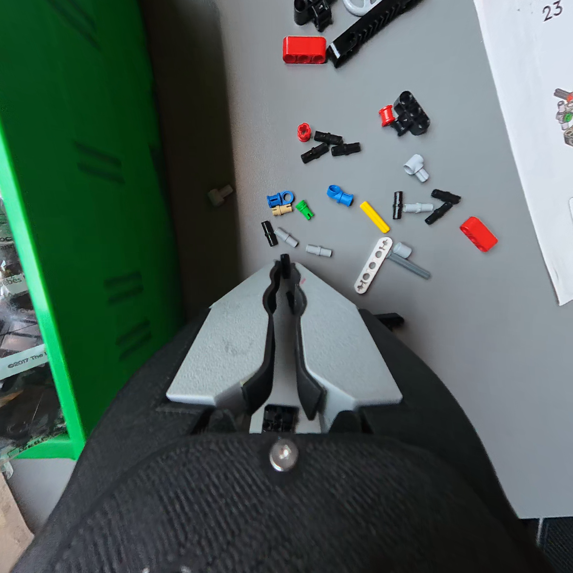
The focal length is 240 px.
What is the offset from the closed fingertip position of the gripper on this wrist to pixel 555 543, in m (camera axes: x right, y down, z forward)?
(0.256, 0.259, 0.076)

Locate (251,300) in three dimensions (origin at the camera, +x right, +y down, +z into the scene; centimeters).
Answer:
(-1.5, 0.6, 10.0)

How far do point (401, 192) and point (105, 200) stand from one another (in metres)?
0.148

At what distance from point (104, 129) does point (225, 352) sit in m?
0.095

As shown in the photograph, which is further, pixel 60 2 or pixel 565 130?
pixel 565 130

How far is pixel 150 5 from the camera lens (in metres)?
0.130

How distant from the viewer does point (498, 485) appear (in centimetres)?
4.9

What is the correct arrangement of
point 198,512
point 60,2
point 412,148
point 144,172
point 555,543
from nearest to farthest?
point 198,512
point 60,2
point 144,172
point 412,148
point 555,543

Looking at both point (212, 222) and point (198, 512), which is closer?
point (198, 512)

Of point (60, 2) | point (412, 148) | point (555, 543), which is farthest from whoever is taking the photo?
point (555, 543)

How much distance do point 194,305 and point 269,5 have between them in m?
0.177

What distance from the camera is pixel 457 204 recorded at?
5.83 inches

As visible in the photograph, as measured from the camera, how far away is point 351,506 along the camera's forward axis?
0.043 metres

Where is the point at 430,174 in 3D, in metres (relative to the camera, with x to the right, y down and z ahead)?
(0.087, -0.068, 0.145)

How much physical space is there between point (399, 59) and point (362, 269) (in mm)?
118

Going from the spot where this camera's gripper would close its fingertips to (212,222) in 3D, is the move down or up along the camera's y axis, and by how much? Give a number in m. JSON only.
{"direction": "up", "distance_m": 0.026}

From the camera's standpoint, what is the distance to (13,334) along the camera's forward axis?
0.099 meters

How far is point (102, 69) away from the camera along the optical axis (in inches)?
3.62

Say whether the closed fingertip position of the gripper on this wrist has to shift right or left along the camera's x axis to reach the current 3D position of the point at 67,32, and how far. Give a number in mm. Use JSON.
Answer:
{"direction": "left", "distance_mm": 68}

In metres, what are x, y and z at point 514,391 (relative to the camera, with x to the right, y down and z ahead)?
(0.166, 0.077, 0.175)

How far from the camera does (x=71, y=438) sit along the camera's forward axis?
0.070m

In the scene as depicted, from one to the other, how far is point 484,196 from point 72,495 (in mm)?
213

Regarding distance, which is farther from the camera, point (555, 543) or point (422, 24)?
point (555, 543)

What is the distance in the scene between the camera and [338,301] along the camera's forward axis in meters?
0.099

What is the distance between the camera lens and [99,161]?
87mm

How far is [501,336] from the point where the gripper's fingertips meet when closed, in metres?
0.158

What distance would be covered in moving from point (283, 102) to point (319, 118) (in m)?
0.023
